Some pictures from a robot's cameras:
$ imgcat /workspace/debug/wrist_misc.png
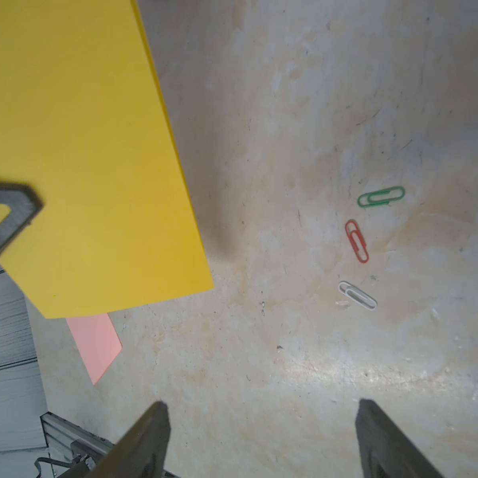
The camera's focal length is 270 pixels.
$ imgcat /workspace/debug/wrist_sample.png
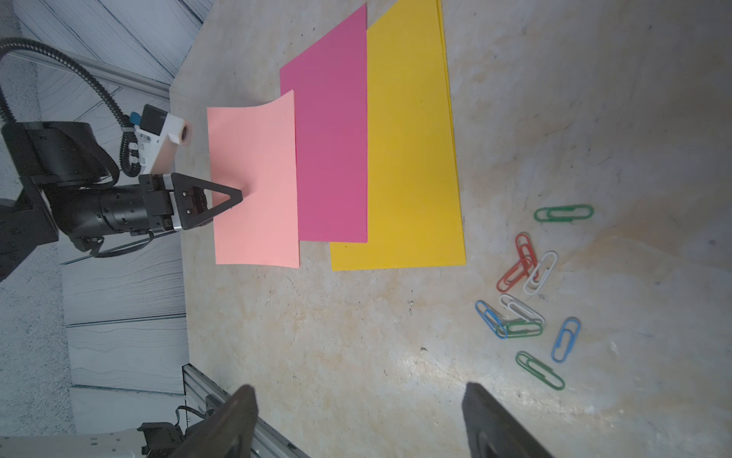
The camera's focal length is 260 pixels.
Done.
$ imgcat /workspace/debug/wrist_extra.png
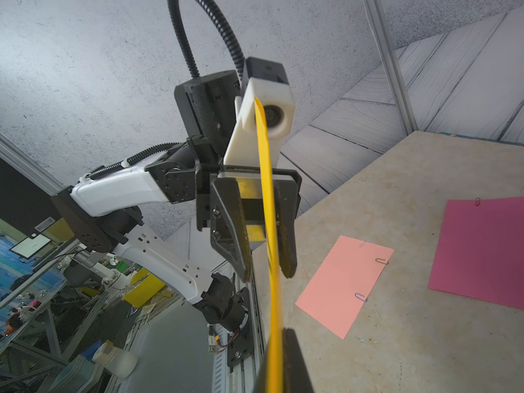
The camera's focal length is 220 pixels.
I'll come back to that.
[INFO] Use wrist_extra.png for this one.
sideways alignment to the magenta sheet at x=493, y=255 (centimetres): right: 33.7
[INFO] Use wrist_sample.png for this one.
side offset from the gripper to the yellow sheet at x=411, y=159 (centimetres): right: 4.0
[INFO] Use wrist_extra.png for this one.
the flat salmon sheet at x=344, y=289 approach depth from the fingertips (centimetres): 28.6
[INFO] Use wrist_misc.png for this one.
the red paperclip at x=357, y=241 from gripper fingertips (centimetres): 11.8
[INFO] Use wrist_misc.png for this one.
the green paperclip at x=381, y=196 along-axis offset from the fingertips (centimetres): 10.2
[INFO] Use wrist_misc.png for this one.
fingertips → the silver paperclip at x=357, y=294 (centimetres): 11.1
